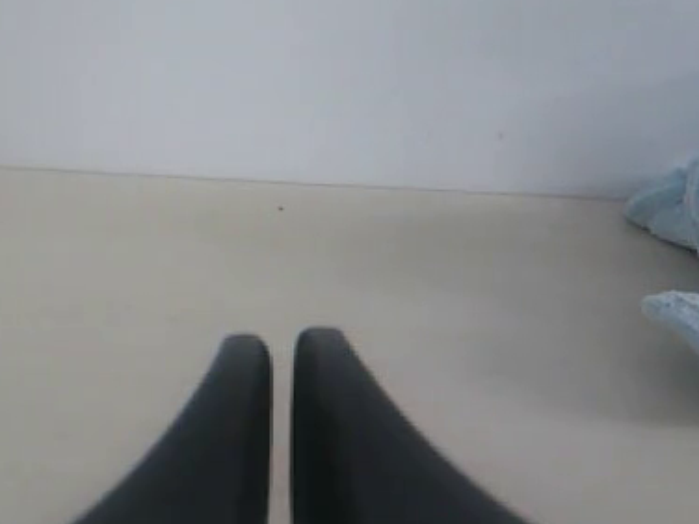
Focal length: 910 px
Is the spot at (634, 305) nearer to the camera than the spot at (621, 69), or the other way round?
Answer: the spot at (634, 305)
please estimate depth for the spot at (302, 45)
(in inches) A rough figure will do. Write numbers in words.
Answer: twenty-six inches
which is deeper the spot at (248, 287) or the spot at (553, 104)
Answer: the spot at (553, 104)
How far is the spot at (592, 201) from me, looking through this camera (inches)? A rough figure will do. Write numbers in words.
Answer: twenty-eight inches
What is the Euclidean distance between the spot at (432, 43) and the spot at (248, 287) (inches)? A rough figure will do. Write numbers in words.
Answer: nine inches
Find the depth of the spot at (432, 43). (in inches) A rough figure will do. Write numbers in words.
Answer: twenty-six inches
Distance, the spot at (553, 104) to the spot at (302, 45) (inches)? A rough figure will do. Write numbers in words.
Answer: seven inches
